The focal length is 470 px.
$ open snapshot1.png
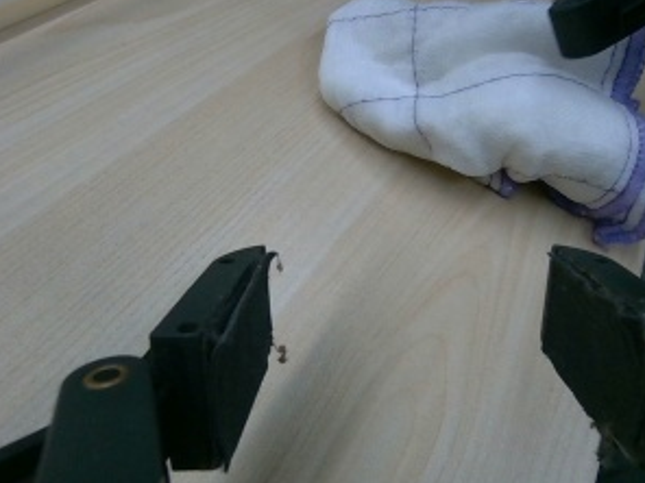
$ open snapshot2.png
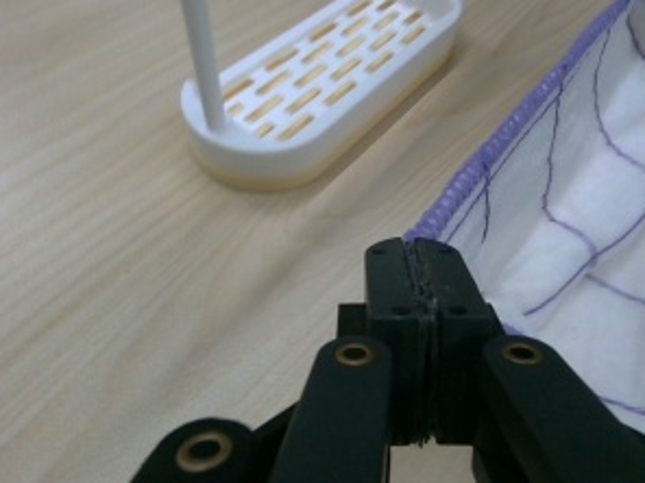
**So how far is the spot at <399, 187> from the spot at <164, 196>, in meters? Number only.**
0.098

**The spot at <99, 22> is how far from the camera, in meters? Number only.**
0.264

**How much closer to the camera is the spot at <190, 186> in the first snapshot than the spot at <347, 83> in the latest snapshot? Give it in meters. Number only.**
0.049

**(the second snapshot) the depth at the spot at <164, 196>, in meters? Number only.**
0.200

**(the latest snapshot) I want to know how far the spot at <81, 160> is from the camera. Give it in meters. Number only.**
0.210

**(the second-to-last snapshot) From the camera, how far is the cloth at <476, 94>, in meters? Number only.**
0.173

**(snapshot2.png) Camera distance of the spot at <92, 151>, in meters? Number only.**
0.213

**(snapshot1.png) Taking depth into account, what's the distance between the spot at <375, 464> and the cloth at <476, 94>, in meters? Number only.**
0.132

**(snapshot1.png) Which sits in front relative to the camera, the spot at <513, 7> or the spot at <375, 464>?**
spot at <375, 464>

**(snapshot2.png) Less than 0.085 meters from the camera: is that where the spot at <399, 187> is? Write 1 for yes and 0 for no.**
0

